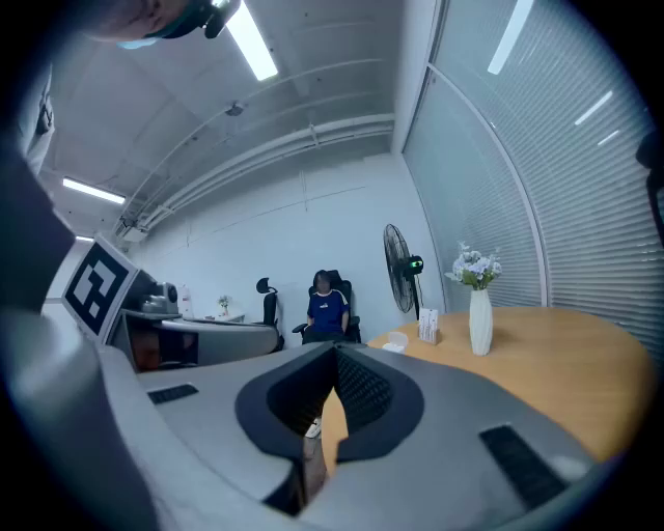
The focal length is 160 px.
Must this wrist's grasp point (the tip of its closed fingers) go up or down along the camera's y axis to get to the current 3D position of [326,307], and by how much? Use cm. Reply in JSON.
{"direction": "down", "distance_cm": 42.5}

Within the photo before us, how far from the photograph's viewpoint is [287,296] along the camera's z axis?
1.988 meters

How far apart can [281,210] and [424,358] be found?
7.308 feet

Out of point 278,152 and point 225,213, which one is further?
point 225,213

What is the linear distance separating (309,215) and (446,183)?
1582 mm

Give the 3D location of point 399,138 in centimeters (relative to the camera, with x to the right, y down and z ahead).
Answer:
(80.6, -150.3, 151.7)

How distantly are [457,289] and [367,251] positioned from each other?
41.08 inches

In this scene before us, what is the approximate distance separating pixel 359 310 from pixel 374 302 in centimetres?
20.1

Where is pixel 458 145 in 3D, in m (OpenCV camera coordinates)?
(0.873, -0.820, 0.766)

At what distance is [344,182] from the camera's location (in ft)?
6.474

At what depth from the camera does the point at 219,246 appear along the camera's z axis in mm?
2241

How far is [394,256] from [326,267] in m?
0.862

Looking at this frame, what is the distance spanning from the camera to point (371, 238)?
6.078ft

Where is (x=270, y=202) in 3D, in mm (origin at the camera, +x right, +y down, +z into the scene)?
(-931, -883, 2137)

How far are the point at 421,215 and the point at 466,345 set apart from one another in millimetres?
1541

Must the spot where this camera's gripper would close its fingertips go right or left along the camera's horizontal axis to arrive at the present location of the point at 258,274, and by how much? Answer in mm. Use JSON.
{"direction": "left", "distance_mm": 1042}

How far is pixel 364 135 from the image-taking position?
1.653 metres

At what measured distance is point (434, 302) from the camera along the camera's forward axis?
5.024 feet

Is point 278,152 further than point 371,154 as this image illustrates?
No

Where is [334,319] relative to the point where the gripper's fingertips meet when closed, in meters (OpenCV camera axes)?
(0.020, 0.542, 1.456)

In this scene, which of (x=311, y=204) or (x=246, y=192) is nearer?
(x=311, y=204)

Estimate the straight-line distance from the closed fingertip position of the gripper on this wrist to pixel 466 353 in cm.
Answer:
58.6

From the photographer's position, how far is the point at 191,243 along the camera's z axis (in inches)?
93.92

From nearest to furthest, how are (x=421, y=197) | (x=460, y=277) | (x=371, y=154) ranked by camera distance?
(x=460, y=277) → (x=421, y=197) → (x=371, y=154)

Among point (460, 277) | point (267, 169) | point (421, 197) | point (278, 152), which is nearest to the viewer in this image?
point (460, 277)

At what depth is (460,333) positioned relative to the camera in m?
0.521

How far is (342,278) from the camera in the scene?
1.883 m
